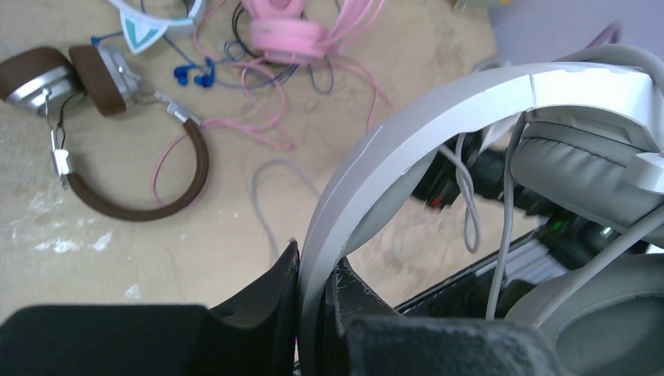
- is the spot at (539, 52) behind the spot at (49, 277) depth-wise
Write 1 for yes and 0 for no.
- 1
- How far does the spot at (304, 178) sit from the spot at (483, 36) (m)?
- ~0.510 m
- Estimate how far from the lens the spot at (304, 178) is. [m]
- ~0.511 m
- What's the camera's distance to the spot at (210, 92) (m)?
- ~0.456 m
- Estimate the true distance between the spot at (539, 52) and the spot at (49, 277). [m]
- ~0.888 m
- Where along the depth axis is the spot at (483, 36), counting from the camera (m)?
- ~0.706 m
